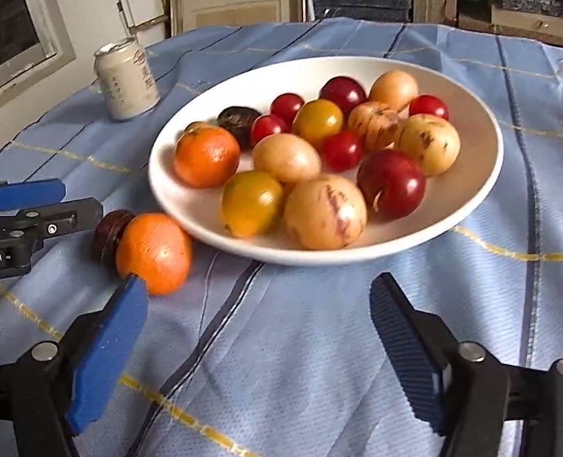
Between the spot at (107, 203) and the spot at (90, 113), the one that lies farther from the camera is the spot at (90, 113).
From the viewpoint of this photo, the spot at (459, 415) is 58 mm away.
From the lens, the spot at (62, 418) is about 57 mm away.
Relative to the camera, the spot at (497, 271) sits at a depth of 179 mm.
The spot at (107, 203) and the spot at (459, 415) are 282 mm apart.
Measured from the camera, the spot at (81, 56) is 1157 mm away.
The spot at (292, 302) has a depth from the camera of 192 mm.
